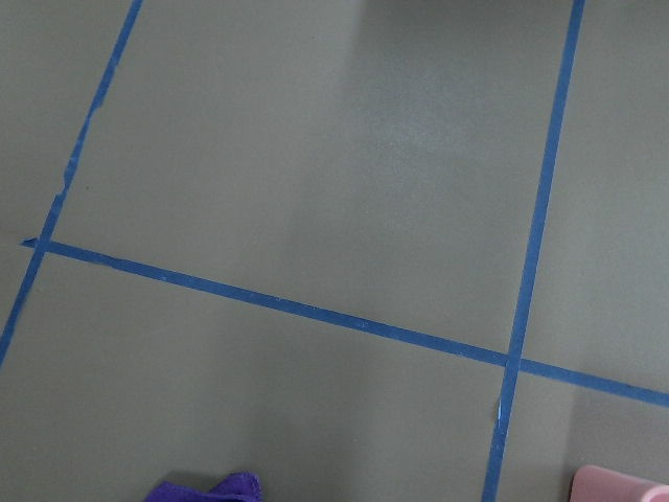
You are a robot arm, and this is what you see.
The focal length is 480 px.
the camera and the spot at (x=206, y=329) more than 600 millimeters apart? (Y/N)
N

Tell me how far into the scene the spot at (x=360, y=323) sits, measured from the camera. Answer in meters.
0.385 meters

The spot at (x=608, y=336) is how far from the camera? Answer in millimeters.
375 millimeters

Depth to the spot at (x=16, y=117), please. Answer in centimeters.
43.3 centimeters

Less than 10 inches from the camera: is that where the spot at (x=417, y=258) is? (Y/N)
N

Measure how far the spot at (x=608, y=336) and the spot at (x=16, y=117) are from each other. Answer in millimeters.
536 millimeters

